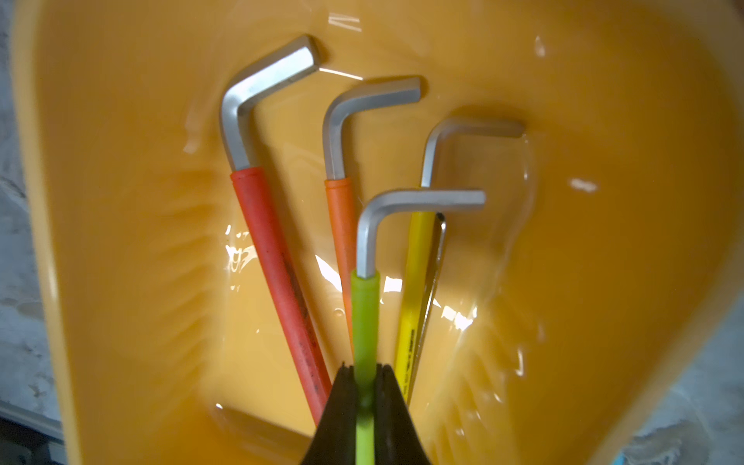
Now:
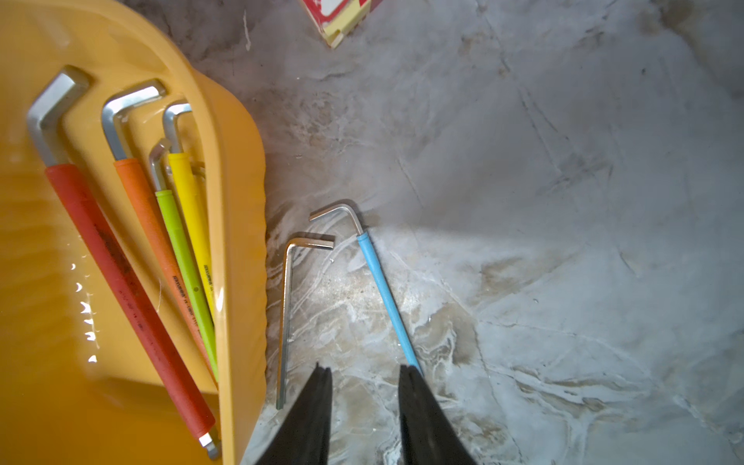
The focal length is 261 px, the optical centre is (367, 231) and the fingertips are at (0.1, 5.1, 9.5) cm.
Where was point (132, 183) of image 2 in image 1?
[341, 212]
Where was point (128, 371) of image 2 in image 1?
[251, 404]
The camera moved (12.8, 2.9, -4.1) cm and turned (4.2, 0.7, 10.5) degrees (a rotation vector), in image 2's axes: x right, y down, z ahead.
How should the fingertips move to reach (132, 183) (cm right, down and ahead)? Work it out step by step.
In image 1: (341, 212)
Lens distortion: small
Corrected for the turn = (341, 212) rotated by (-4.2, -0.7, -10.5) degrees = (337, 236)
Disparity in x = 337 - 132 = 205 px
Pixels from centre = 337 - 367 = -30 px
Depth = (focal length * move right - pixels from centre * move ahead) / disparity = (261 * 12.8 - (-30) * (-4.1)) / 205 = (3340.8 - 123) / 205 = 3217.8 / 205 = 15.7 cm
Right of the camera ≈ -14.1 cm
Down from the camera ≈ -2.7 cm
Offset = (right, down, depth) - fingertips = (-14.1, -2.7, 15.7) - (0.1, 5.1, 9.5) = (-14.2, -7.8, 6.2) cm
Between the fingers? no
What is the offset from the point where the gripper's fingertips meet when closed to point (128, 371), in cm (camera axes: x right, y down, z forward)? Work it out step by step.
In image 1: (251, 404)
Lens distortion: small
Corrected for the turn = (251, 404) rotated by (-4.2, -0.7, -10.5) degrees = (278, 454)
Disparity in x = 278 - 128 = 150 px
Pixels from centre = 278 - 367 = -89 px
Depth = (focal length * move right - pixels from centre * move ahead) / disparity = (261 * 12.8 - (-89) * (-4.1)) / 150 = (3340.8 - 364.9) / 150 = 2975.9 / 150 = 19.8 cm
Right of the camera ≈ -18.1 cm
Down from the camera ≈ 9.9 cm
Offset = (right, down, depth) - fingertips = (-18.1, 9.9, 19.8) - (0.1, 5.1, 9.5) = (-18.2, 4.8, 10.3) cm
Between the fingers? no
